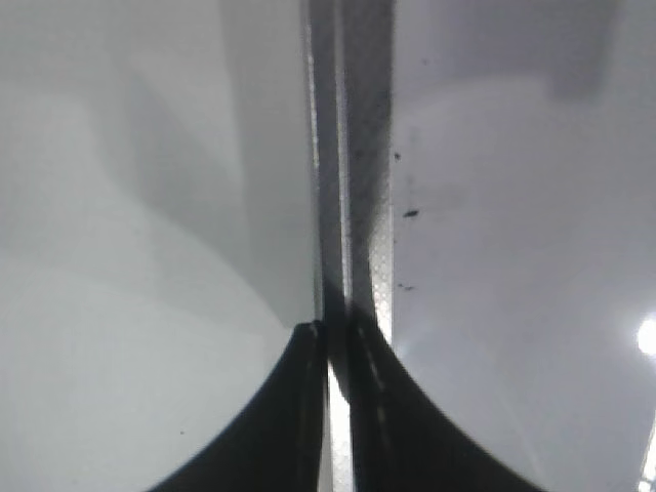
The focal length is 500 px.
### Using depth, how far is the spot at pixel (238, 269) from the frame strip seen at (354, 154)?
[A] 2.4 centimetres
[B] 9.1 centimetres
[C] 17.9 centimetres
[D] 4.7 centimetres
D

### Using depth, how far is the spot at pixel (412, 257) from the spot at pixel (560, 50)?
[A] 5.4 centimetres
[B] 2.5 centimetres
A

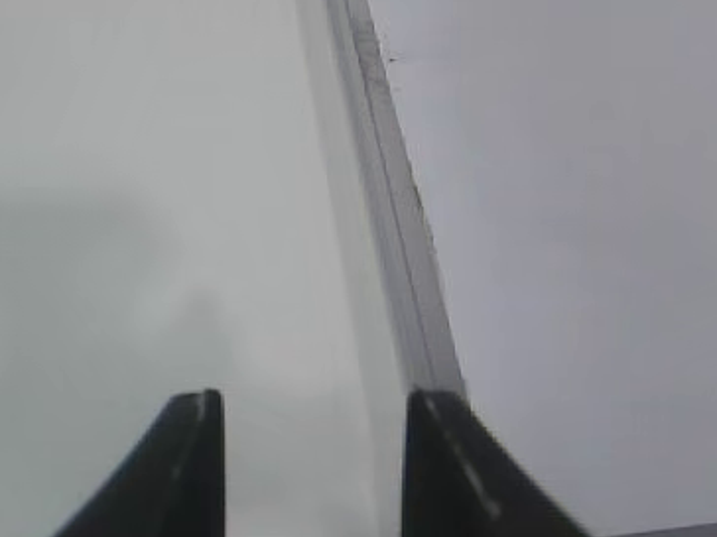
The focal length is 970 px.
### Using depth, how far is the white desk seen at (20, 61) from the spot at pixel (568, 111)?
[A] 43.7 centimetres
[B] 26.1 centimetres
B

### Using depth, how far is the spot at pixel (197, 248) from the spot at pixel (686, 319)?
[A] 19.4 centimetres
[B] 6.1 centimetres
[C] 10.9 centimetres
A

